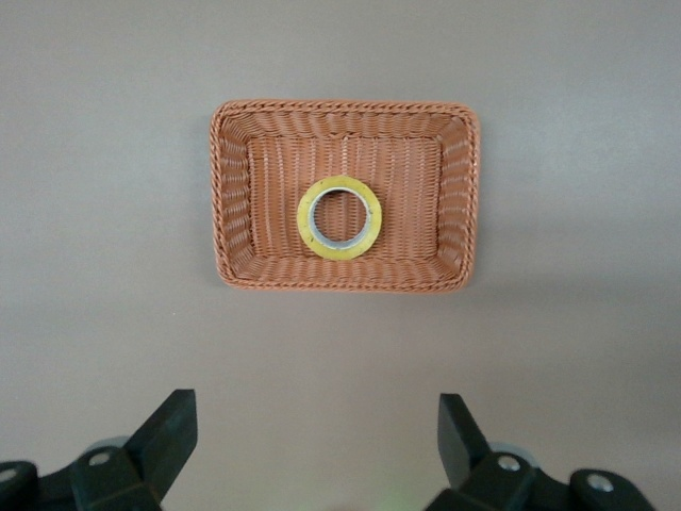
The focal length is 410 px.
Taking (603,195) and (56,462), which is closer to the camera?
(603,195)

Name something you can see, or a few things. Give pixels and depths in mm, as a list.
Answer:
- tape [341, 217]: 599 mm

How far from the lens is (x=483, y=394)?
64.6 centimetres

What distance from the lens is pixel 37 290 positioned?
629 mm

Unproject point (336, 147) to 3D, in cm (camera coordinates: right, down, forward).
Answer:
(-1.0, -15.8, 58.1)

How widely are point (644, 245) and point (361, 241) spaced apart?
0.42 meters

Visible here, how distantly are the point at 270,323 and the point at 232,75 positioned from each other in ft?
1.19

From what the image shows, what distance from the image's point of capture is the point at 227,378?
2.127ft

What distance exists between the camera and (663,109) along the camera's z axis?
22.47 inches

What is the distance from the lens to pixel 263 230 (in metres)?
0.60

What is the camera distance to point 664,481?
0.67m

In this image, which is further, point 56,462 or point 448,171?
point 56,462

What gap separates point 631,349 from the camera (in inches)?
24.79

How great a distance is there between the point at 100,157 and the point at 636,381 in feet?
2.89

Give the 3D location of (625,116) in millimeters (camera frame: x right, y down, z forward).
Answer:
(395, -201, 573)

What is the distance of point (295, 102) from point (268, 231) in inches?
7.26

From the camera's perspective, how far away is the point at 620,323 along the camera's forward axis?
623 millimetres

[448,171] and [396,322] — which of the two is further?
[396,322]
